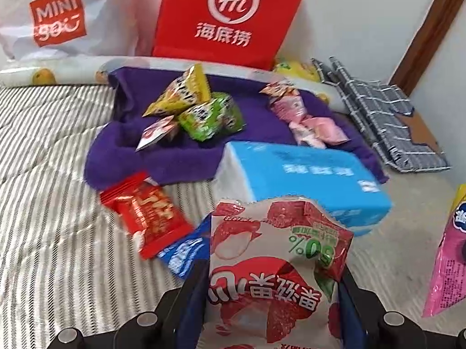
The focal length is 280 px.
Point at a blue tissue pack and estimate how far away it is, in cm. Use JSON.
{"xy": [306, 183], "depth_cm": 23.0}
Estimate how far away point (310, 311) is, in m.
0.092
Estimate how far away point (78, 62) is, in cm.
30.3
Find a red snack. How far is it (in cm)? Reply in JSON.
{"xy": [144, 212], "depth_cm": 19.5}
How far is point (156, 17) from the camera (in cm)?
43.3
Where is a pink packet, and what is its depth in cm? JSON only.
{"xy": [455, 268], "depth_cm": 16.2}
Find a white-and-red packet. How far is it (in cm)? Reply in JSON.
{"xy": [274, 279], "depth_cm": 9.2}
